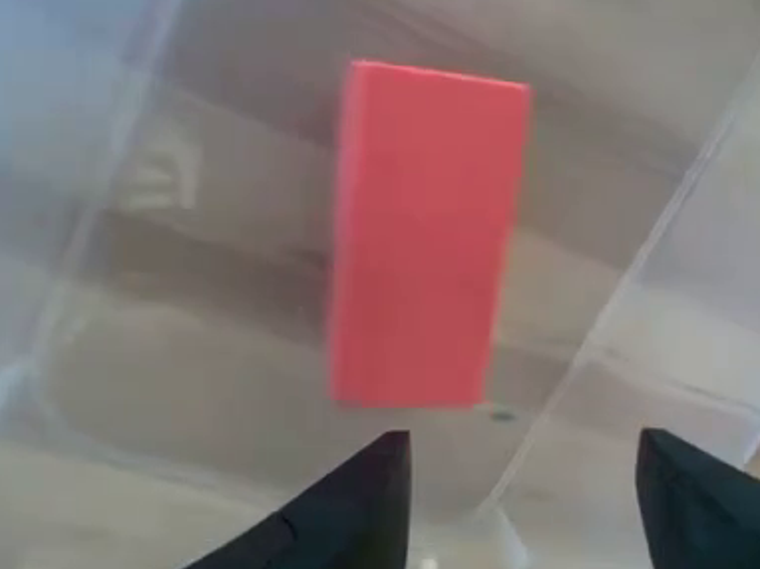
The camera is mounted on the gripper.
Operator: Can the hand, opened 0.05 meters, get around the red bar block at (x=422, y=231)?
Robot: yes
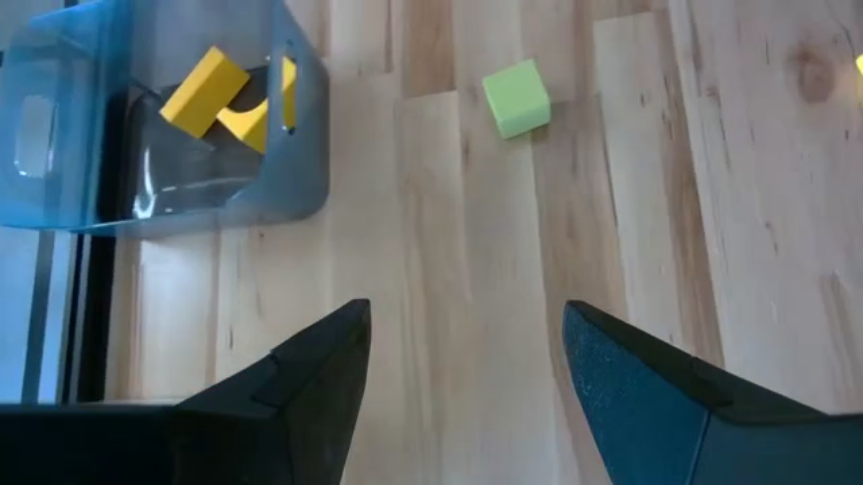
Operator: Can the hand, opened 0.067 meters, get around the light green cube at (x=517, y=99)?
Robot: yes
